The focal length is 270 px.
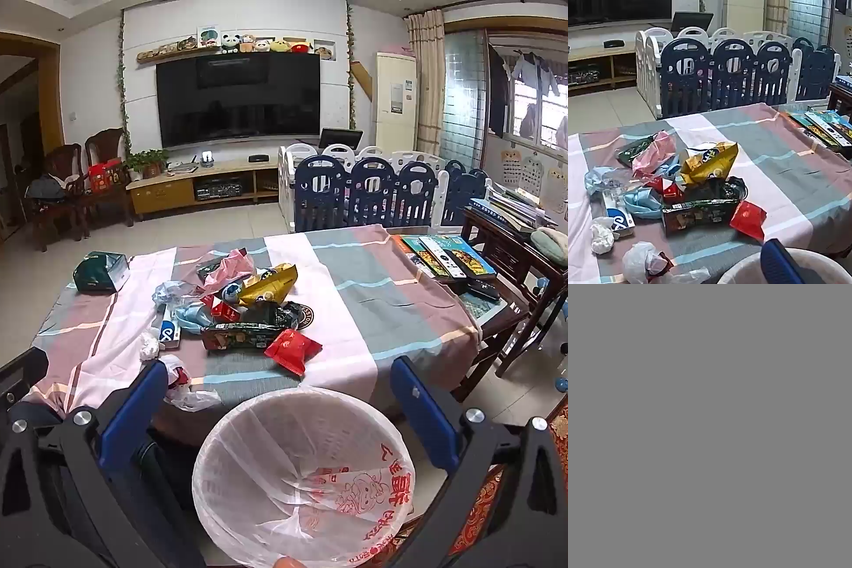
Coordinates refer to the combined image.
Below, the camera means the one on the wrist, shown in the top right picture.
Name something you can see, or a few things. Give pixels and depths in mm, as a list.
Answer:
- cloth-covered table [791,157]: 706 mm
- crumpled tissue [601,237]: 386 mm
- white plastic bag [649,268]: 326 mm
- yellow snack bag [711,159]: 505 mm
- red packet [747,220]: 453 mm

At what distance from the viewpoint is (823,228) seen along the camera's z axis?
515mm

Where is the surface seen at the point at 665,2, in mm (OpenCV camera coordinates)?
(-409, -1552, 2638)

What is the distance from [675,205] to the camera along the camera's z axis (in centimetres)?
46.3

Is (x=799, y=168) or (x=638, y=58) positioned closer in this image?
(x=799, y=168)

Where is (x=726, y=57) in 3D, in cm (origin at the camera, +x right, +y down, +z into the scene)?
(13.3, -60.8, 186.8)

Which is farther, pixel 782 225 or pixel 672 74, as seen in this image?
pixel 672 74

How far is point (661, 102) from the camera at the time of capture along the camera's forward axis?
1.831m

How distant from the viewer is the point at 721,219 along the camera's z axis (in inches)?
19.01

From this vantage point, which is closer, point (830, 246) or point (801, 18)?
point (830, 246)

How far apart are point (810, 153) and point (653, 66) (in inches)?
52.24

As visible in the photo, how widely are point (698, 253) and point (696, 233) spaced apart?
0.046 metres

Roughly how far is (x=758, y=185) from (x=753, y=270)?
0.223 m

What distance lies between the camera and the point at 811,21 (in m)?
2.748

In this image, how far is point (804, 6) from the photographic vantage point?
275.7cm

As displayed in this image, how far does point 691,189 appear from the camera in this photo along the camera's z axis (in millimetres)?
561

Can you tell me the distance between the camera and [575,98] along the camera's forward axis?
2.232 m

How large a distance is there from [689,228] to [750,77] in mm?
1752
